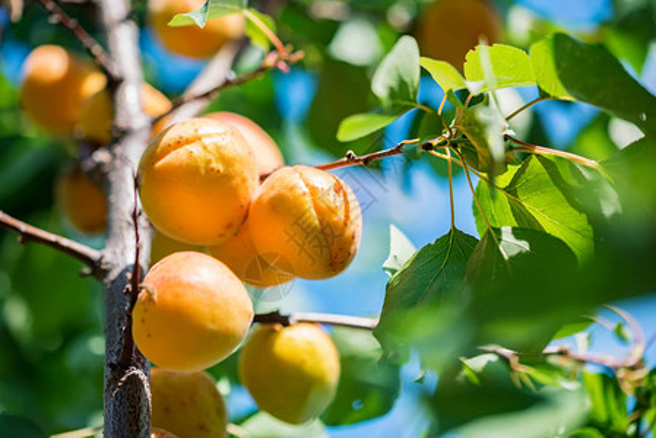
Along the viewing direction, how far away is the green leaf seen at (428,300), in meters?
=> Looks like 0.350 m.
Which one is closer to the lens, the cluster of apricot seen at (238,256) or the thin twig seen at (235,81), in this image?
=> The cluster of apricot is closer.
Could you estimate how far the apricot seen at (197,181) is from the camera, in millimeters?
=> Approximately 380 mm.
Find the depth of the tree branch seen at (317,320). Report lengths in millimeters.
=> Depth: 431 mm.
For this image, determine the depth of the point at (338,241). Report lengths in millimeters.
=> Somewhere near 379 mm.
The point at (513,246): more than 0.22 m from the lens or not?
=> yep
